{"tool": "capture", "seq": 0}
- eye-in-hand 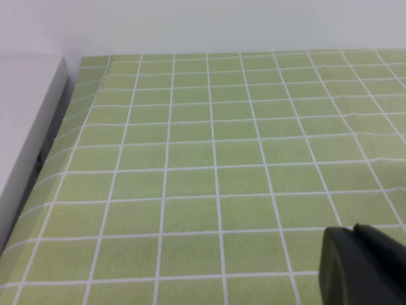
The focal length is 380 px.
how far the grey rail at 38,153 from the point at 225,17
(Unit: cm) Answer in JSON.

{"value_cm": 31.9}

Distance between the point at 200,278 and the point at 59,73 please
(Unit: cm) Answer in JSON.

{"value_cm": 42.3}

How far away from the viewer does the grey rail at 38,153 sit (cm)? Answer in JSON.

{"value_cm": 48.7}

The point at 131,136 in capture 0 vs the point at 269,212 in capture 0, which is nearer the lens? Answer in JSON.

{"value": "point at 269,212 in capture 0"}

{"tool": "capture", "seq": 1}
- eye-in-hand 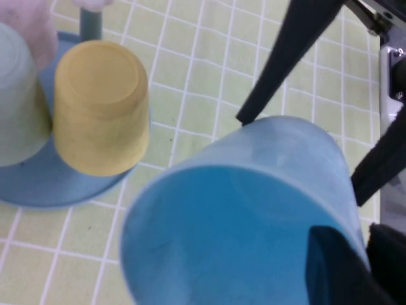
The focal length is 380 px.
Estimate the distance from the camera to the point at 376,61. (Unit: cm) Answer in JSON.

{"value_cm": 55.6}

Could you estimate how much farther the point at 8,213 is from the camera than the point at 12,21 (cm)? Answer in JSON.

{"value_cm": 5.8}

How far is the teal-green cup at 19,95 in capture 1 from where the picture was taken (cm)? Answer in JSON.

{"value_cm": 25.8}

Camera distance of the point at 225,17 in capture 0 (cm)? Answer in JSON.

{"value_cm": 56.4}

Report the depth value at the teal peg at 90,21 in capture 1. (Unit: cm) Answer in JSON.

{"value_cm": 31.9}

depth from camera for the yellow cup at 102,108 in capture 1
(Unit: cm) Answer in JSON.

{"value_cm": 25.4}

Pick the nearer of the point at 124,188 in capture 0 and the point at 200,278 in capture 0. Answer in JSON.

{"value": "point at 200,278 in capture 0"}

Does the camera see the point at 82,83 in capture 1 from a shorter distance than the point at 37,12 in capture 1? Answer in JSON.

{"value": true}

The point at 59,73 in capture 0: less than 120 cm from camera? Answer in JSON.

{"value": true}

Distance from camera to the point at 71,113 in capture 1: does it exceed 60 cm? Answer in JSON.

{"value": false}

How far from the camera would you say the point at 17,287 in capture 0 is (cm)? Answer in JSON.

{"value_cm": 28.5}

